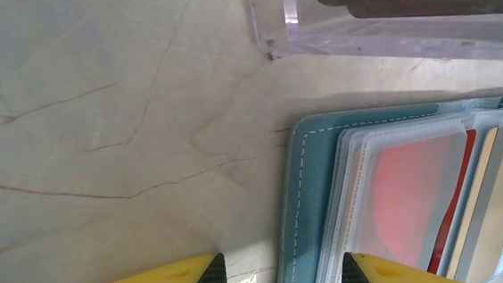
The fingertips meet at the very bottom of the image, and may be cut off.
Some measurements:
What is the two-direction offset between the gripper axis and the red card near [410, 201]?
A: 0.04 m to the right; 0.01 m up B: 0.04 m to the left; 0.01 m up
A
